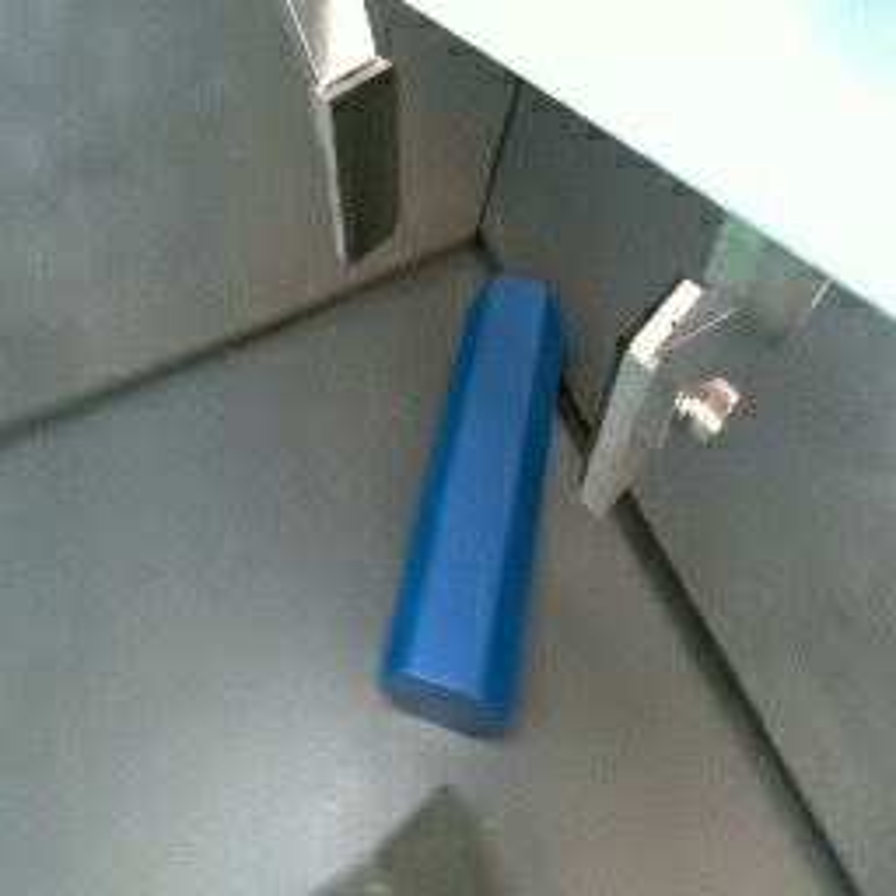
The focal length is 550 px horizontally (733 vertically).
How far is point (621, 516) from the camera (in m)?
0.26
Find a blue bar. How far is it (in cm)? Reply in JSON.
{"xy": [453, 656], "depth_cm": 18.7}
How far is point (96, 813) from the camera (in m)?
0.21
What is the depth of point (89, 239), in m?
0.27
